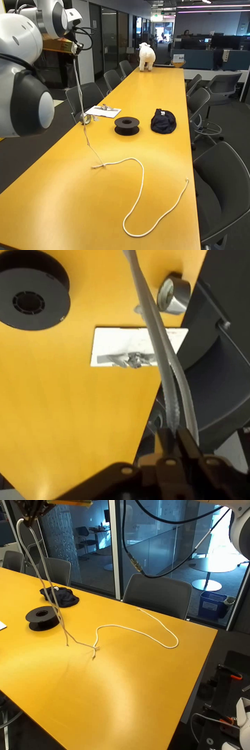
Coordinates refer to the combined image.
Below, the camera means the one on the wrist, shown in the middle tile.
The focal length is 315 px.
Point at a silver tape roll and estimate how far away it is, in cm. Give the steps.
Position in the image: (180, 296)
Edges: (169, 313), (178, 277)
Apparent size = √((178 - 169)² + (313 - 277)²) = 37 px
Physical size ≈ 9.1 cm
Depth = focal length × physical size / apparent size = 315 × 9.1 / 37 = 77.5 cm
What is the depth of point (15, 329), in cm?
93.7
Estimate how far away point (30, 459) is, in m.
1.95
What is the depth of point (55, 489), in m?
2.71
